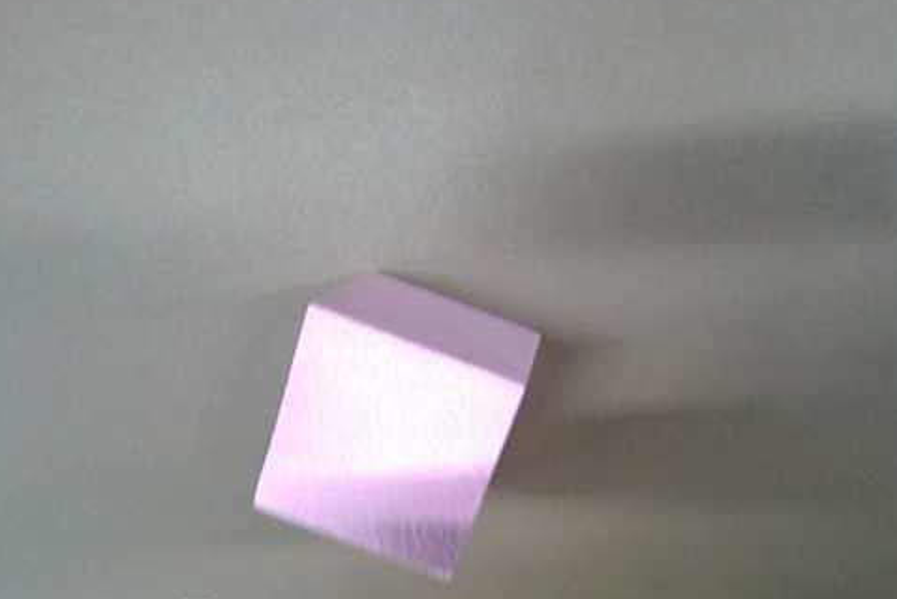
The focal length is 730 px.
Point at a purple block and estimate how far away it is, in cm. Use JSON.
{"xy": [408, 378], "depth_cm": 18.3}
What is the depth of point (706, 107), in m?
0.215
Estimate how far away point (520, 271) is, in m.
0.234
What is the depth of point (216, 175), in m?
0.237
